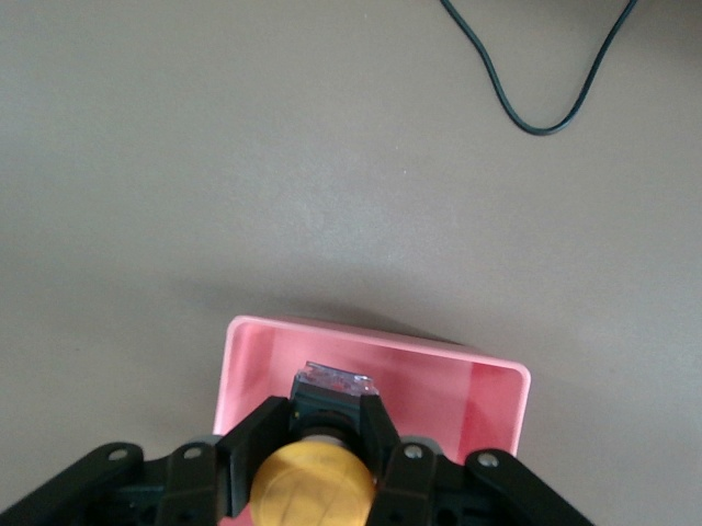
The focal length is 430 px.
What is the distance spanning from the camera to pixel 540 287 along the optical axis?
0.27m

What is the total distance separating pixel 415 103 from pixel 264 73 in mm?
98

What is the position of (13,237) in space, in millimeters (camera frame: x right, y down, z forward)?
(-224, -18, 277)

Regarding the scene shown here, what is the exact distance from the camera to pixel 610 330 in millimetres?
263

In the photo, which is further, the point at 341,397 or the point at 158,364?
the point at 158,364

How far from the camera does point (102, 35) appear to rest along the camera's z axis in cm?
27.4

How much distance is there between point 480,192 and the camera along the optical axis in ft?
0.87

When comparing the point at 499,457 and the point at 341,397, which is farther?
the point at 341,397

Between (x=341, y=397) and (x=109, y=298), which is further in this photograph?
(x=109, y=298)

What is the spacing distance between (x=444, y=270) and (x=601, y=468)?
15.9cm

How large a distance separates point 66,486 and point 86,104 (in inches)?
10.30

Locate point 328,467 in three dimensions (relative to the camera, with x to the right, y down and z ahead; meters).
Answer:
(-0.007, 0.059, 0.124)

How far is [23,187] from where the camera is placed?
0.28 m

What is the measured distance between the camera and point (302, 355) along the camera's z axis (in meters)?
0.27

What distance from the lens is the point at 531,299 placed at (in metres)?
0.27

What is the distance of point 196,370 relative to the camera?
0.897ft
